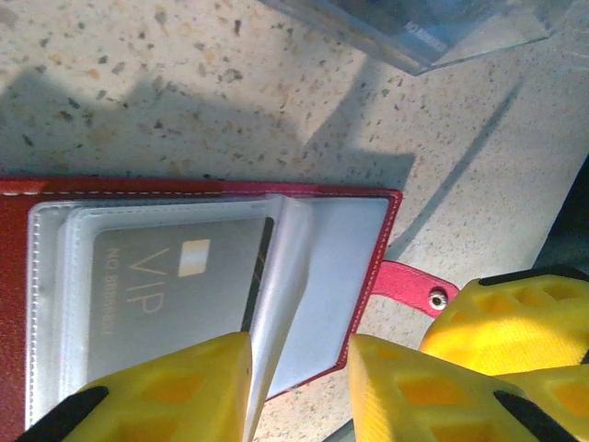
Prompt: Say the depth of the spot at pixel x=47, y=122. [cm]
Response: 7.4 cm

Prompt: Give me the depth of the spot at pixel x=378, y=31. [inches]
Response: 4.6 in

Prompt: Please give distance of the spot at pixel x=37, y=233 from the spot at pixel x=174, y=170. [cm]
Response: 3.5 cm

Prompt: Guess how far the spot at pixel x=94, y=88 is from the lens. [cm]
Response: 7.7 cm

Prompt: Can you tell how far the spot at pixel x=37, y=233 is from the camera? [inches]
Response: 2.9 in

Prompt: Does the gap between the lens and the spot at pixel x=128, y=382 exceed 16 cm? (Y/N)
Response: N

